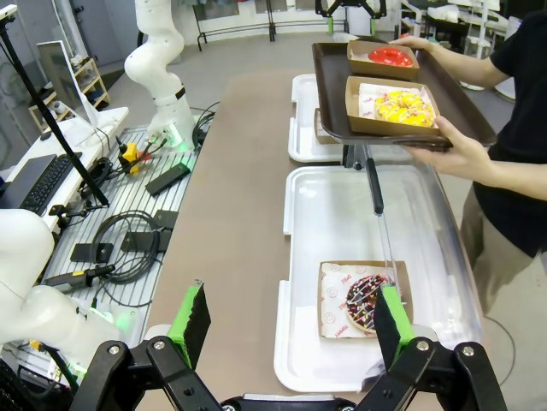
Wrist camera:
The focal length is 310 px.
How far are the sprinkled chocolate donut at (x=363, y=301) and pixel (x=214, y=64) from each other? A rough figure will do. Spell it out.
three hundred fifty-seven centimetres
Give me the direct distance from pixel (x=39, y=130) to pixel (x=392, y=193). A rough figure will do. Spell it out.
three hundred sixty-five centimetres
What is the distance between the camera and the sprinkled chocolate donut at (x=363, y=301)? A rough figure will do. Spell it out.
forty-five centimetres
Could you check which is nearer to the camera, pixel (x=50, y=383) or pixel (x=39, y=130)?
pixel (x=50, y=383)
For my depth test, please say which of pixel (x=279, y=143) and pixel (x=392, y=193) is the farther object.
pixel (x=279, y=143)
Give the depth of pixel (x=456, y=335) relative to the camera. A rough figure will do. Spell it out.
forty centimetres
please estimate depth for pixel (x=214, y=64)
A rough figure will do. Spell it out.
three hundred thirty-six centimetres
